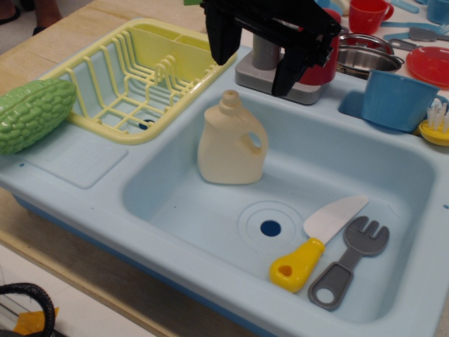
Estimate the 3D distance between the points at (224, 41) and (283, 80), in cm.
6.2
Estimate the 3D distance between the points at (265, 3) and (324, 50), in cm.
4.7
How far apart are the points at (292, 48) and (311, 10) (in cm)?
2.5
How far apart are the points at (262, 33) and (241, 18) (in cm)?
1.8
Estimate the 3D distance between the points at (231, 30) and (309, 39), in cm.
7.5
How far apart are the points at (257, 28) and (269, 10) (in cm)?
2.6
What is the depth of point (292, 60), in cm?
27.4
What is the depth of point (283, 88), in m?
0.298
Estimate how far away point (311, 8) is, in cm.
26.6
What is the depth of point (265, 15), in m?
0.285
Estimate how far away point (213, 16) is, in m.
0.292
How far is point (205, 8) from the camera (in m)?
0.292
